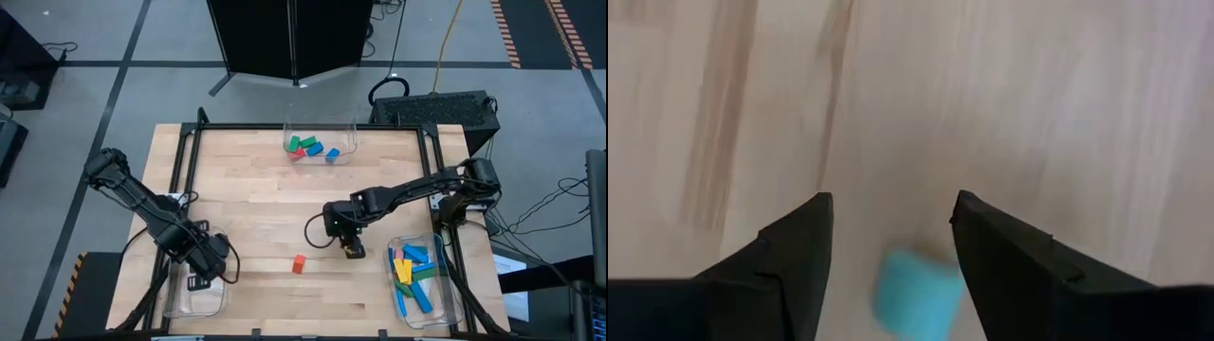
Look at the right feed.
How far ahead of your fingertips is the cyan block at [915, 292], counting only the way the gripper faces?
1.8 centimeters.
